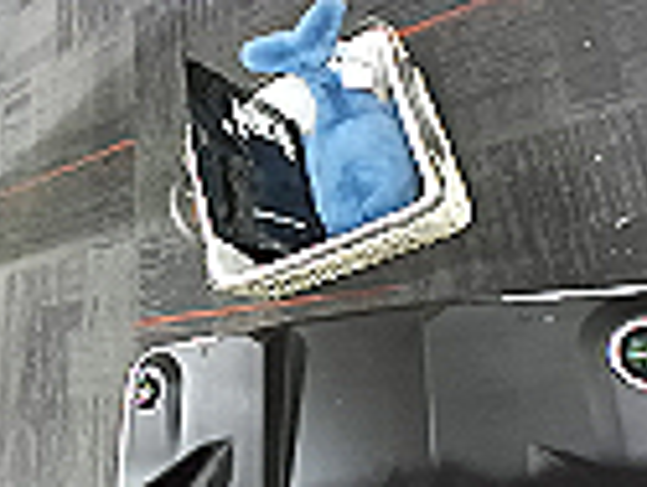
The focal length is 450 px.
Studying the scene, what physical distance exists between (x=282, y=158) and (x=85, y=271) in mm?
699

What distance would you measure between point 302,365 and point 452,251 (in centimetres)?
31.2

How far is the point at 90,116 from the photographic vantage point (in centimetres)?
119.7

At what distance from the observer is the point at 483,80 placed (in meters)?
0.728

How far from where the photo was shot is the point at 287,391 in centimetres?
52.8

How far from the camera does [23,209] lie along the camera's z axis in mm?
1275

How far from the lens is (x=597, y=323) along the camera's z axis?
1.204 feet

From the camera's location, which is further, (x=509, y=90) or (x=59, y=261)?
(x=59, y=261)

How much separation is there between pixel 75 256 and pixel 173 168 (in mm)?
377

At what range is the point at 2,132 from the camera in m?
1.406

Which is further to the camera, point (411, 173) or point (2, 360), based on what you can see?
point (2, 360)

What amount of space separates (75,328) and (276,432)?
2.659 feet

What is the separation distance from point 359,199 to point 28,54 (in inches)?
53.99

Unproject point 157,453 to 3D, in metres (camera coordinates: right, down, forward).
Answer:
(-0.209, 0.265, 0.556)

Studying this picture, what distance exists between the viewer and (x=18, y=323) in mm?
1202

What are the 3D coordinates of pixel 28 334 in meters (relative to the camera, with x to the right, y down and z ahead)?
(-0.793, 0.244, 1.171)

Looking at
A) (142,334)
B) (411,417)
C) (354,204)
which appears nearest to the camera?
(411,417)

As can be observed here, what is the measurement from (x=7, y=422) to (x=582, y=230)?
139.0 centimetres

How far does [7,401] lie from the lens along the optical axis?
1.164 m

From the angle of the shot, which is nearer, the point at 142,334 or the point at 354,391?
the point at 354,391

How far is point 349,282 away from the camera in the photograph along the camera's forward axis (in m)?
0.779

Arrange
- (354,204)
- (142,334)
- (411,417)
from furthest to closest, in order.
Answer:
(142,334), (354,204), (411,417)

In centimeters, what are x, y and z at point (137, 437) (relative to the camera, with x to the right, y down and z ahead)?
(-24.4, 25.4, 57.6)
